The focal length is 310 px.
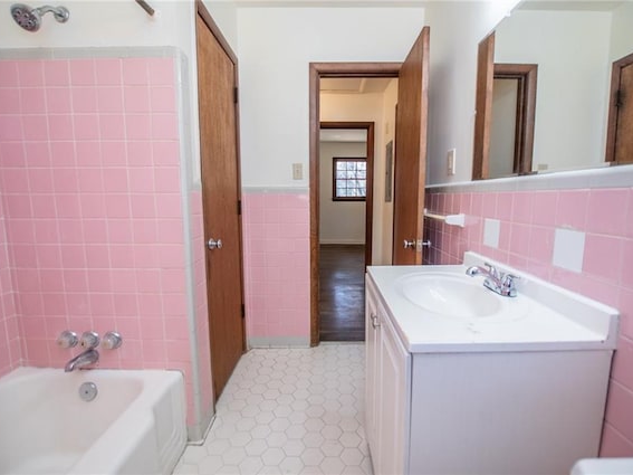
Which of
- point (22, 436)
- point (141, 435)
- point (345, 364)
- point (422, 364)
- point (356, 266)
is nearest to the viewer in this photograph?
point (422, 364)

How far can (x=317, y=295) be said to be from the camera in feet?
7.73

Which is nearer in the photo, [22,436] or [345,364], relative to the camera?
[22,436]

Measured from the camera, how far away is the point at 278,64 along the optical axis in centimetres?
217

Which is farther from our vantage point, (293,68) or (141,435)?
(293,68)

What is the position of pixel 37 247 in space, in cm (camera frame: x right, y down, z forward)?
(-122, 4, 138)

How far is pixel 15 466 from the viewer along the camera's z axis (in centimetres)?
126

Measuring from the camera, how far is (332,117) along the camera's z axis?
12.4ft

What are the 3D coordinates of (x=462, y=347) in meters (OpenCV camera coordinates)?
(0.32, 0.24, 0.68)

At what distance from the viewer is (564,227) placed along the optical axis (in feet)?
2.84

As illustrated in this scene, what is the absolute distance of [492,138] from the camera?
1.29 m

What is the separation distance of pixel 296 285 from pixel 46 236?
1.45 meters

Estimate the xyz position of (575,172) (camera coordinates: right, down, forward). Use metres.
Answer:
(0.70, -0.18, 0.83)

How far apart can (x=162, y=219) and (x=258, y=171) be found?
1.02 metres

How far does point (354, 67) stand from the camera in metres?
2.16

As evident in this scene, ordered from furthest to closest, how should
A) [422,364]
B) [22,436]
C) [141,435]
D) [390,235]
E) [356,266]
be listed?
[356,266] → [390,235] → [22,436] → [141,435] → [422,364]

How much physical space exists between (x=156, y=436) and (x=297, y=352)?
3.91 ft

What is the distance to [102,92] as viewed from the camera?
1.29m

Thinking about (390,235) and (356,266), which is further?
(356,266)

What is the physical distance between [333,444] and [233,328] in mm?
983

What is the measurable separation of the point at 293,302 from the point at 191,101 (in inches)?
58.9

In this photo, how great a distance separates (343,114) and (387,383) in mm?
3484

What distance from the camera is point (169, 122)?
1297 millimetres
